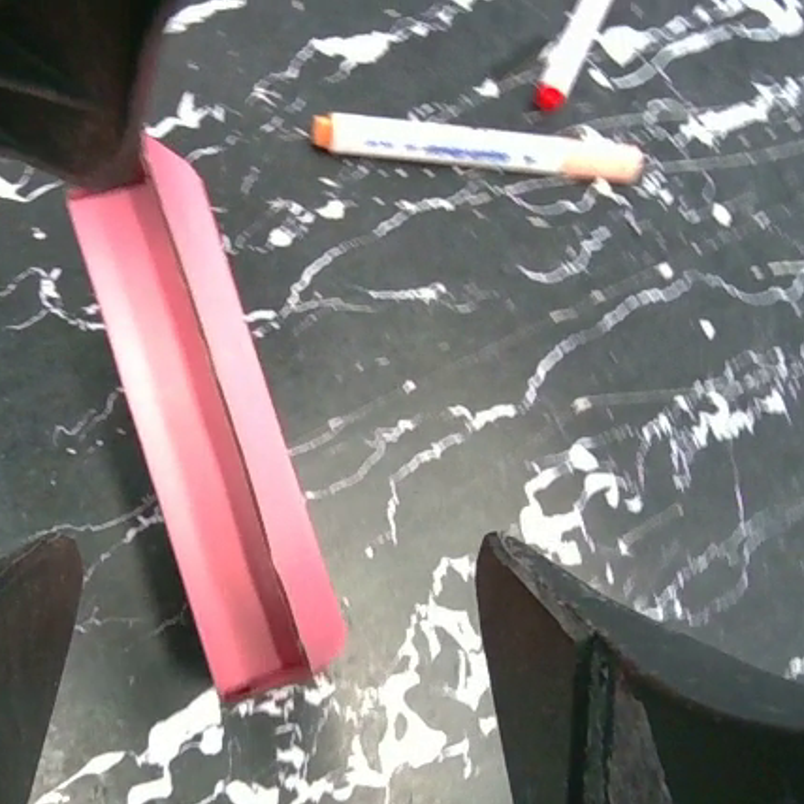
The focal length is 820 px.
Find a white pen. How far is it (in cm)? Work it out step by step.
Location: (351, 134)
Edge pixels: (311, 130), (642, 164)
Apparent size = √((642 - 311)² + (164 - 130)²) = 333 px
Actual size ≈ 12.5 cm
Depth = focal length × actual size / apparent size = 820 × 12.5 / 333 = 30.8 cm
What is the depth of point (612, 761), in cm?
8.3
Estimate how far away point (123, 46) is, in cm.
14.4
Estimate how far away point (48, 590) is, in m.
0.130
